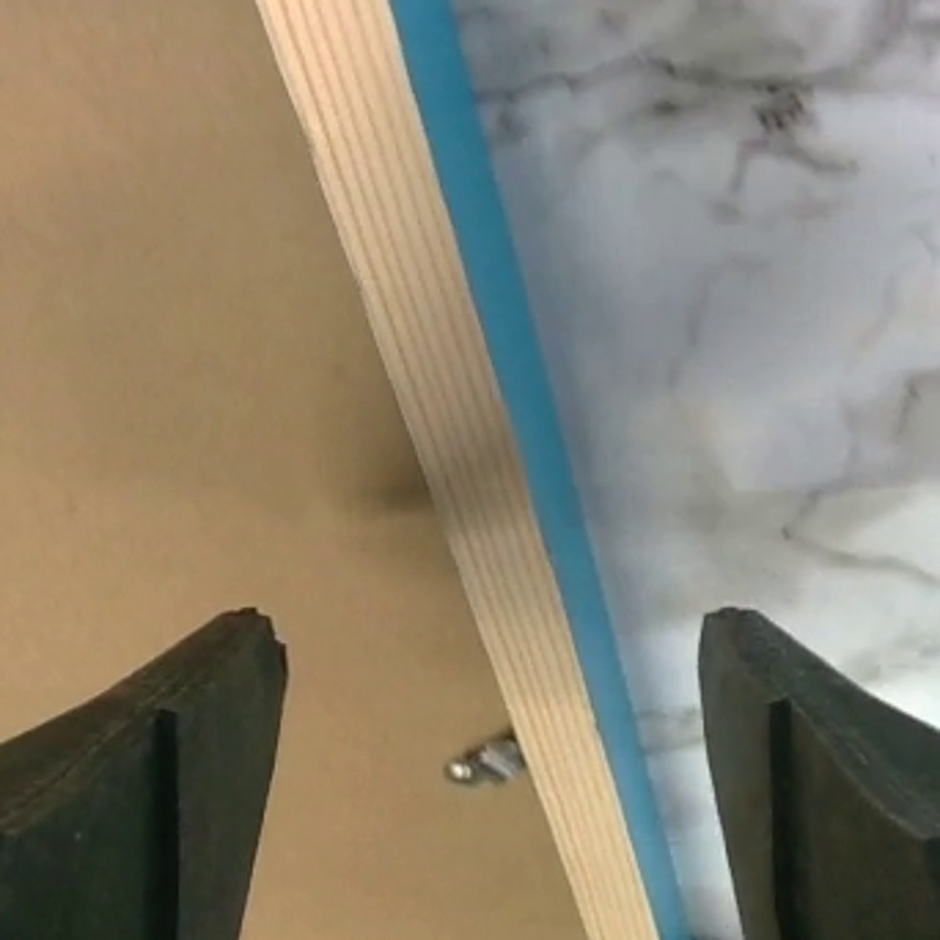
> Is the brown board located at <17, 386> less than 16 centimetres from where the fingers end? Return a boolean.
true
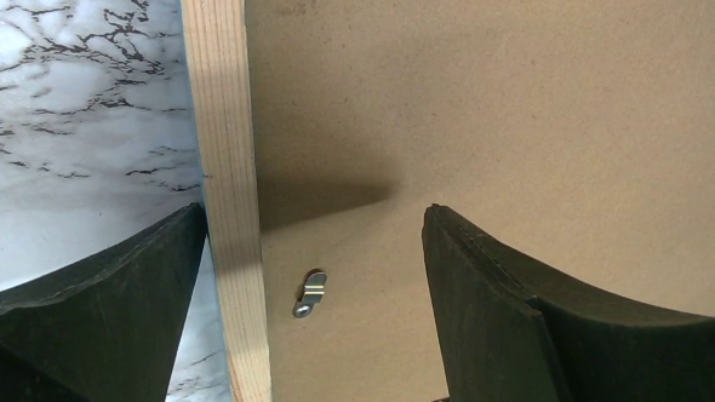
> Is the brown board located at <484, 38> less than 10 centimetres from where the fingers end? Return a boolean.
true
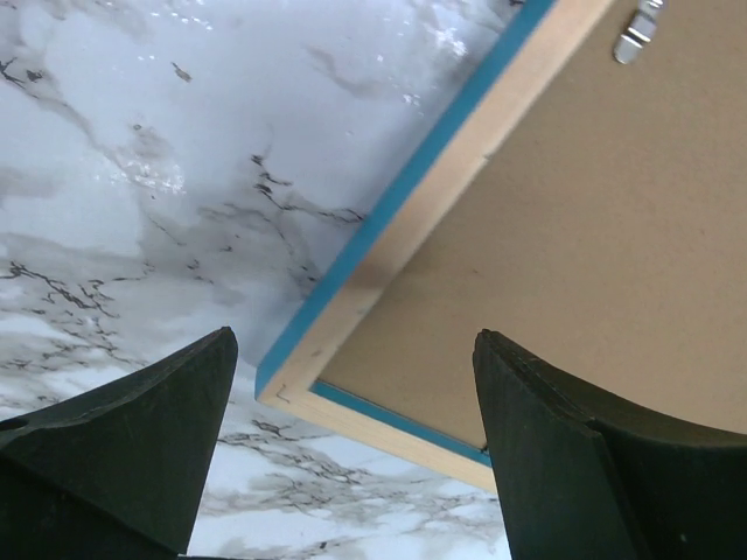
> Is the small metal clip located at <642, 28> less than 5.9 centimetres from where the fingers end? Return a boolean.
false
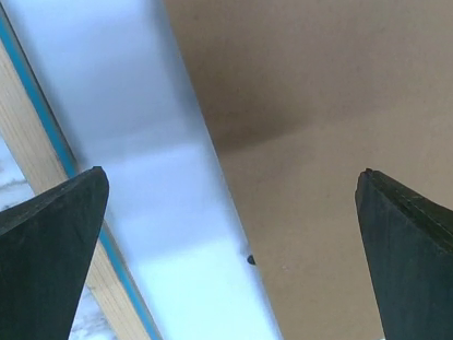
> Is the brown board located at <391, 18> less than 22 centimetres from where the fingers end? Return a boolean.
true
